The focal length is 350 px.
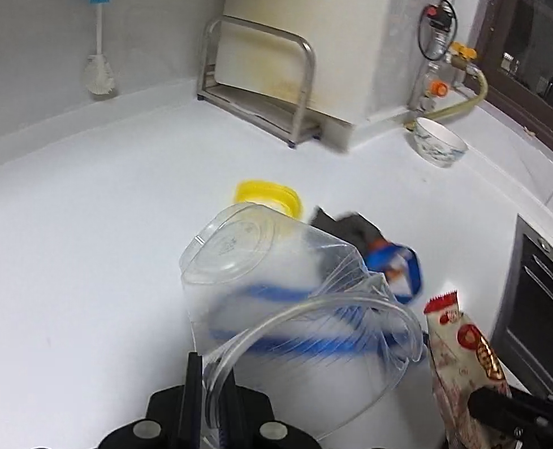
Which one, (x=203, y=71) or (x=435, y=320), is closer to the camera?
(x=435, y=320)

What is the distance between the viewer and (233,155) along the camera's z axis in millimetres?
465

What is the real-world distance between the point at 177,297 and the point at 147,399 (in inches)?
3.64

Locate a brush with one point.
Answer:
(100, 66)

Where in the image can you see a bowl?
[439, 145]

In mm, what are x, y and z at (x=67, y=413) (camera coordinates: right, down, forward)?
(-139, 127, 177)

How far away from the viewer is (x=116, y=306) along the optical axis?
252mm

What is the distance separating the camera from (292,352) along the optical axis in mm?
147

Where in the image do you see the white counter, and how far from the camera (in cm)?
(11, 264), 25.2 cm

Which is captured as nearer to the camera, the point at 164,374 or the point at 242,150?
the point at 164,374

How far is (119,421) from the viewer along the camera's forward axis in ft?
0.61

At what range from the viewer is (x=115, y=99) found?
467 millimetres

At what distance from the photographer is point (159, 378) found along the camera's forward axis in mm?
218

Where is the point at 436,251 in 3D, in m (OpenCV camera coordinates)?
(0.212, 0.027, 0.420)

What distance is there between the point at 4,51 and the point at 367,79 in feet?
1.51

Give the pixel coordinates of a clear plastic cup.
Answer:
(266, 304)

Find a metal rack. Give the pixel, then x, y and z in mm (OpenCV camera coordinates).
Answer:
[260,83], at (-17, -221, 513)

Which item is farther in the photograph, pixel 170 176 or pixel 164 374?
pixel 170 176

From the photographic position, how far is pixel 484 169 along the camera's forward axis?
2.222 feet

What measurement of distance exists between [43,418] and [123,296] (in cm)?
12.1

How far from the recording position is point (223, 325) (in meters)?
0.15

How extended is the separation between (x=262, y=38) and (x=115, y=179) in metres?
0.30
